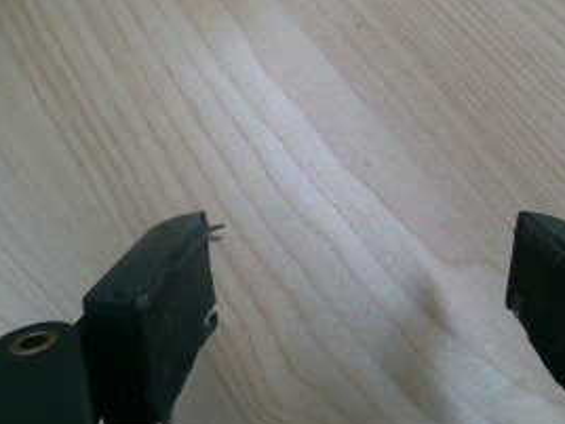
### Work out how far the surface at (245, 309) is from the camera's viewpoint. (Unit: inches) No need to be exact. Just the number.
5

### How far is the surface at (34, 74) from me, looking through this camera? (Unit: inches) No need to be exact. Just the number.
6

### Estimate the real-world distance between the surface at (190, 344) and the surface at (507, 119). (Unit: inches) No need to be exact. Just the number.
5

### Depth of the surface at (469, 195) from the viewer? (Unit: inches) No need to be exact. Just the number.
6

### How much distance separates the camera from the surface at (507, 119)? (Unit: inches) No need to be exact. Just the number.
6

### Looking at this photo, what's the depth of the surface at (277, 334)? (Unit: inches) No need to be exact. Just the number.
5

### Tell me if the surface at (528, 119) is farther away than the surface at (190, 344).
Yes

